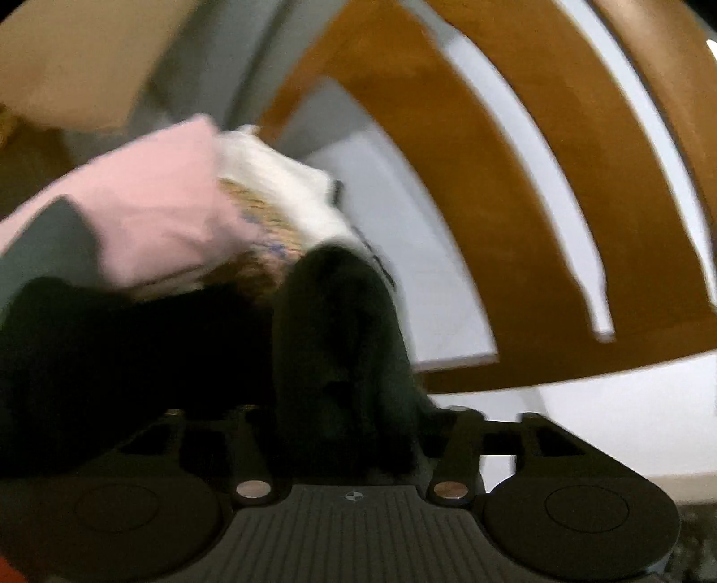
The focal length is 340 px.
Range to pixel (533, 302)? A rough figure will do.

About 27 centimeters

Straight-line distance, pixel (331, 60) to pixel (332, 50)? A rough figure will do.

About 1 centimeter

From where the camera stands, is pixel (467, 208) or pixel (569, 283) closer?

Pixel (569, 283)

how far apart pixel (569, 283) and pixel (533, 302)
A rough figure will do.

About 4 centimeters

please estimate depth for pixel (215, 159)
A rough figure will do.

About 26 centimeters

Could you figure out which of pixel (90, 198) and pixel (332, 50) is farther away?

Pixel (332, 50)

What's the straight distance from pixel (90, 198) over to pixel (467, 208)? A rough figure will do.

About 32 centimeters

